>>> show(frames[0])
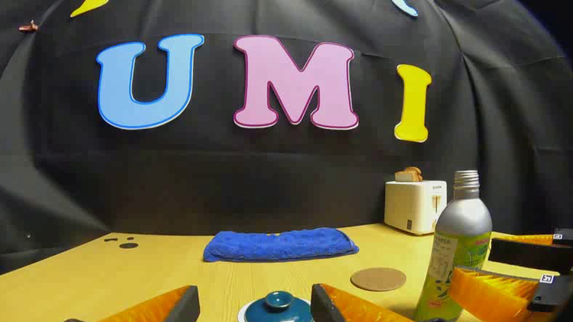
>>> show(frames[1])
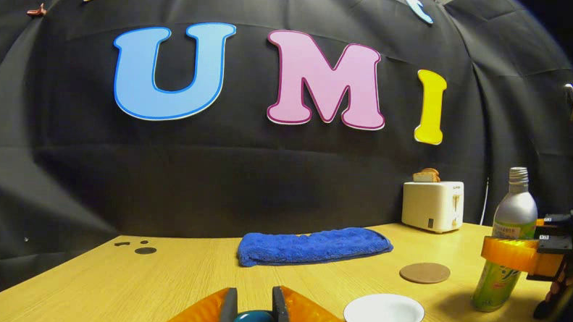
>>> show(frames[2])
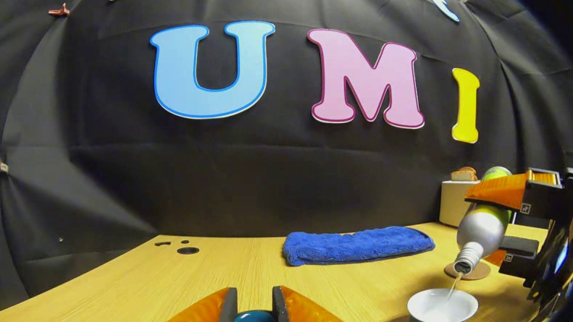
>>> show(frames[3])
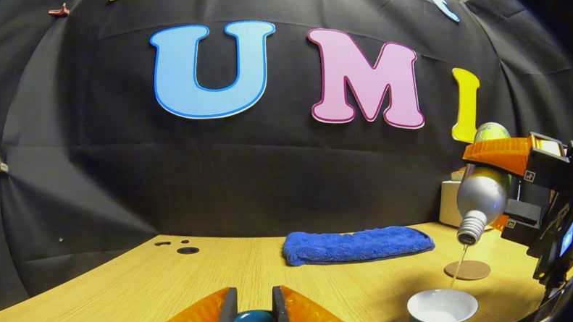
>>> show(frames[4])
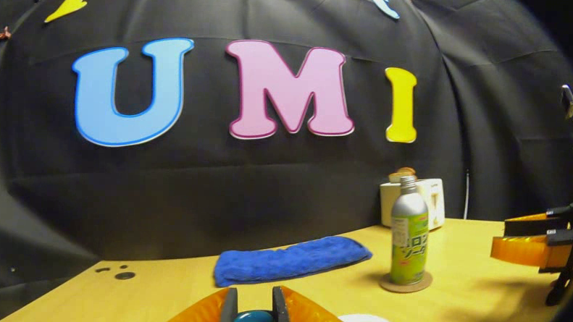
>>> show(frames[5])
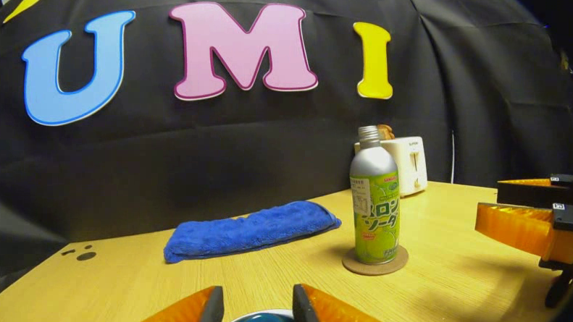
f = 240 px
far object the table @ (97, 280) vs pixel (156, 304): the table @ (97, 280)
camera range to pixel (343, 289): 22.5 cm
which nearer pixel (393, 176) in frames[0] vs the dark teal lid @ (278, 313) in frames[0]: the dark teal lid @ (278, 313) in frames[0]
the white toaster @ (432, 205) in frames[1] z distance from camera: 59.5 cm
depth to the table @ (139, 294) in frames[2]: 22.4 cm
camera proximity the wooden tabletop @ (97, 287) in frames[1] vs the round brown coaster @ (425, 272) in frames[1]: the wooden tabletop
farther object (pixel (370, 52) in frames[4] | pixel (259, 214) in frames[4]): pixel (370, 52) in frames[4]
